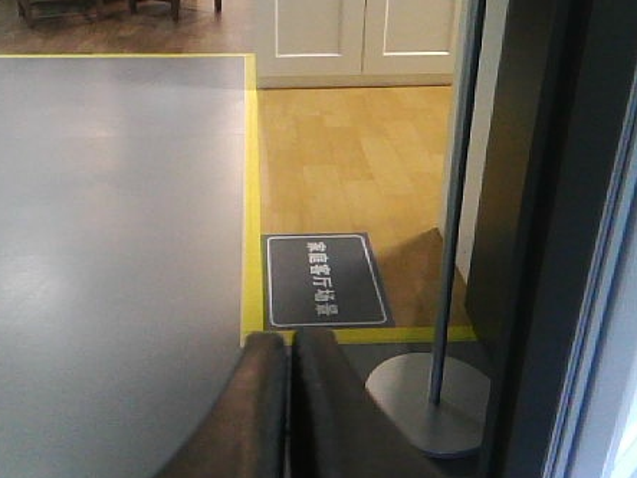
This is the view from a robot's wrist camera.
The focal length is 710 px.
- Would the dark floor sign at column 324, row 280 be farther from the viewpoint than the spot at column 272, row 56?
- no
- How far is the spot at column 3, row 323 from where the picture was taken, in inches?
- 65.8in
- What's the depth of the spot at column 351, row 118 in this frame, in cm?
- 292.5cm
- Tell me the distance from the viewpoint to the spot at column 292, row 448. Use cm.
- 11.4cm
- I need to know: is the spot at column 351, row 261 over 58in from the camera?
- yes
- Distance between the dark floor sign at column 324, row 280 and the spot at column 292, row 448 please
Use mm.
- 1732mm
